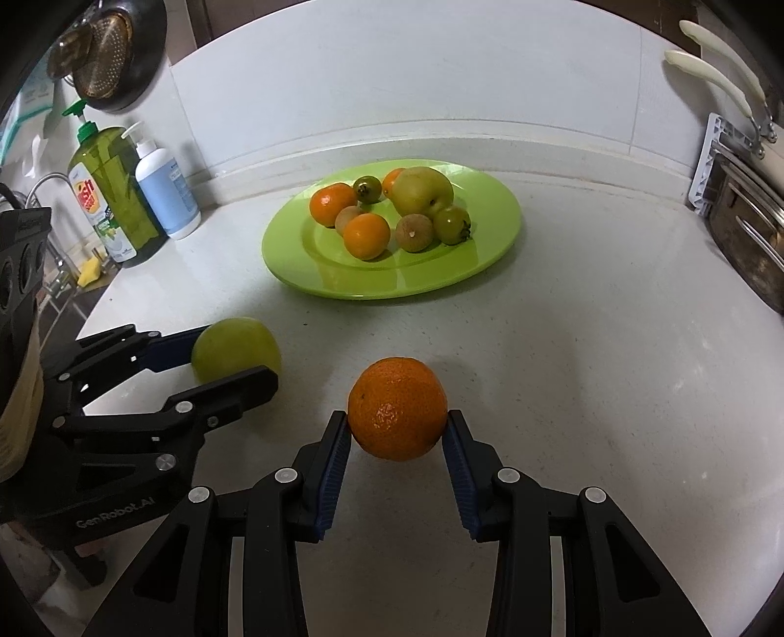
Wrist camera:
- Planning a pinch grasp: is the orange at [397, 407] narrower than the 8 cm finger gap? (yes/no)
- yes
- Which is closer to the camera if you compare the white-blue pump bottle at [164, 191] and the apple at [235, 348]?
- The apple, by the look of it.
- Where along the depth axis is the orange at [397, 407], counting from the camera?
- Roughly 102 mm.
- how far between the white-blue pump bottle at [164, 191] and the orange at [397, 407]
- About 403 mm apart.
